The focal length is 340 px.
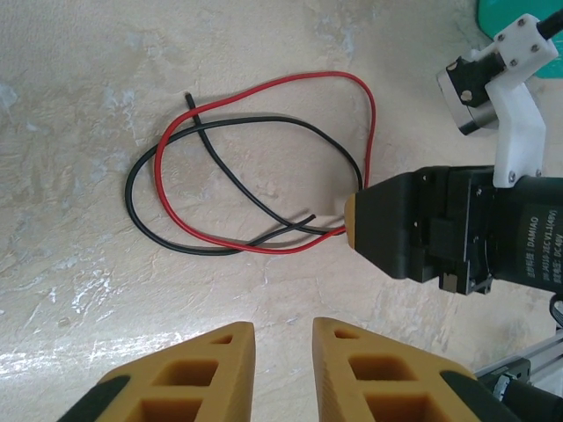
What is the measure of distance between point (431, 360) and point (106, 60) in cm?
17.9

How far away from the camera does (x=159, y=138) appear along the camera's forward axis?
179mm

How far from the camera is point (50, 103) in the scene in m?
0.151

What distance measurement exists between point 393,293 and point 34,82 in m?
0.294

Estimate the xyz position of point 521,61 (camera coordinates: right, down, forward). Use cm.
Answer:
(11.4, -7.0, 16.0)

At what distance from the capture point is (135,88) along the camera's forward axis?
171 millimetres

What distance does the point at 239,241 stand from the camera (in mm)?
211

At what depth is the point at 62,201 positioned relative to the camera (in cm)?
15.5

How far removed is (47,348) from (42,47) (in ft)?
0.440

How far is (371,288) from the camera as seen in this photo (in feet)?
0.947

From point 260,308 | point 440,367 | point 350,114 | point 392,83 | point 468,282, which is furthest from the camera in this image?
point 392,83

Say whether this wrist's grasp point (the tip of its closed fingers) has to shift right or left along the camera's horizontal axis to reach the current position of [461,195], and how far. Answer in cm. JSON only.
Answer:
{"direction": "right", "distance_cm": 8.4}

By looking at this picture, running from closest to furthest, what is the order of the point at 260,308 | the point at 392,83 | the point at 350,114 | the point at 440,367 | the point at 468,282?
the point at 440,367
the point at 468,282
the point at 260,308
the point at 350,114
the point at 392,83

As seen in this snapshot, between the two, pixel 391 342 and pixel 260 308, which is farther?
pixel 260 308

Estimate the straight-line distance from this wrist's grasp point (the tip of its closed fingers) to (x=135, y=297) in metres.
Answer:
0.112

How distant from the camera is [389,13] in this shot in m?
0.285

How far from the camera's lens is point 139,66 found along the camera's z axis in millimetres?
172

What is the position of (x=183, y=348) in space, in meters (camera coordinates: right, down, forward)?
(-0.021, 0.031, 0.075)

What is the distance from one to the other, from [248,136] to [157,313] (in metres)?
0.114

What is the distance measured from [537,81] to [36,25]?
23.29 inches

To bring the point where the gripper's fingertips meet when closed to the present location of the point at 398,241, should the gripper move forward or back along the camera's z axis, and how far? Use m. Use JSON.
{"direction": "forward", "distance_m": 0.092}

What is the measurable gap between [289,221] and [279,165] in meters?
0.039

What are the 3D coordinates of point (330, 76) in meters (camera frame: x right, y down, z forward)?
(0.038, -0.096, 0.248)

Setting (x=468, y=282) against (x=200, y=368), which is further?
(x=468, y=282)

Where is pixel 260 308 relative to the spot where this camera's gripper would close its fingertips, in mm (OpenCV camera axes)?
(-12, 30, 129)

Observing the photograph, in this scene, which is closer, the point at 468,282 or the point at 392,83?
the point at 468,282

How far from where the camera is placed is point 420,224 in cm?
18.0
